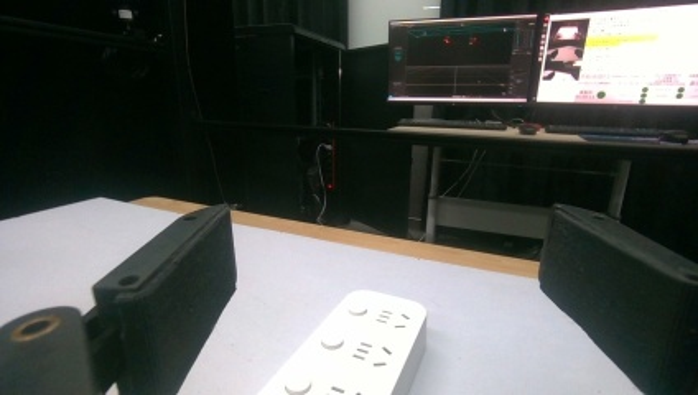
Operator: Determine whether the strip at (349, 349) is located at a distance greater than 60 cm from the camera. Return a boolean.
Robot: False
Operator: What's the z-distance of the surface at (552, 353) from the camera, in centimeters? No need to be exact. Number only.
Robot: 28
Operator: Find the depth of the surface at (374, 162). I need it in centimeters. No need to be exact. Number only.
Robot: 200
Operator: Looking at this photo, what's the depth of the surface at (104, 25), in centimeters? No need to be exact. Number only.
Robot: 100
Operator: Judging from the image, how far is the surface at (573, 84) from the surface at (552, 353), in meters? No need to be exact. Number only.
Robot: 1.48
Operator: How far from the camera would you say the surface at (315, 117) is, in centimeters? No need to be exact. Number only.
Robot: 218
